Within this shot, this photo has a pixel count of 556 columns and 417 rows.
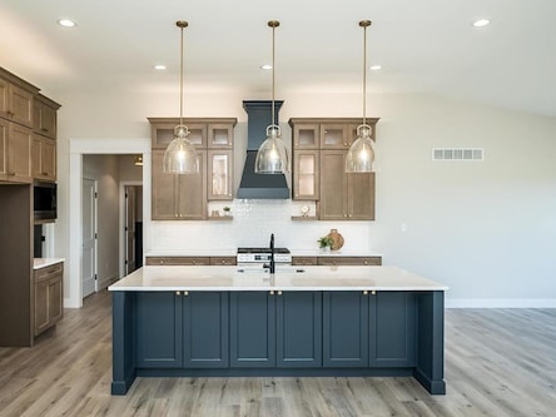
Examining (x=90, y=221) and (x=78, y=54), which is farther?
(x=90, y=221)

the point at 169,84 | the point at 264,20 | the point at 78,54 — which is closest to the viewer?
the point at 264,20

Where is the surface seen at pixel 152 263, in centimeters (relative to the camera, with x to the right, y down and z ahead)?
(-164, 71, 569)

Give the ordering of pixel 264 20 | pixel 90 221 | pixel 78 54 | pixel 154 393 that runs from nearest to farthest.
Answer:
pixel 154 393 → pixel 264 20 → pixel 78 54 → pixel 90 221

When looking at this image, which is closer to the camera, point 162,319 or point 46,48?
point 162,319

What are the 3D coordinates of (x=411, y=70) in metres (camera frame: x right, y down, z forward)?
(1.57, -1.63, 5.55)

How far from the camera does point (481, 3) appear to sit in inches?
148

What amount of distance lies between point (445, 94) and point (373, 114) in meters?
1.00

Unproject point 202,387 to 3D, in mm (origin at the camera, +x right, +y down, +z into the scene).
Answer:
(-612, 1441, 3532)

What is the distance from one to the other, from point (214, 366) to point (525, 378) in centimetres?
263

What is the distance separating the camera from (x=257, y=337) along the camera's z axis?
3.74 m

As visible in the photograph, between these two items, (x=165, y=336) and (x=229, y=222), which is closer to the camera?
(x=165, y=336)

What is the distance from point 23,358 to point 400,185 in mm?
5186

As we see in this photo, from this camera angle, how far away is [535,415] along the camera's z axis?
324cm

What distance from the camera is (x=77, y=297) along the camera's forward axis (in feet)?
20.5

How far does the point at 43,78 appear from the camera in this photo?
5.56 m

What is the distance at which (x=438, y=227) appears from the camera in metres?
6.64

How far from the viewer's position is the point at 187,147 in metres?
3.44

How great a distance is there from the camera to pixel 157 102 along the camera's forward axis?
636cm

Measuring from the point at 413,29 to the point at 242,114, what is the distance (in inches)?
110

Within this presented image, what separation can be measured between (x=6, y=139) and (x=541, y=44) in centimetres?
518

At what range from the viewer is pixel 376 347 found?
12.5ft

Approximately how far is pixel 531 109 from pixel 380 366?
4.68 meters
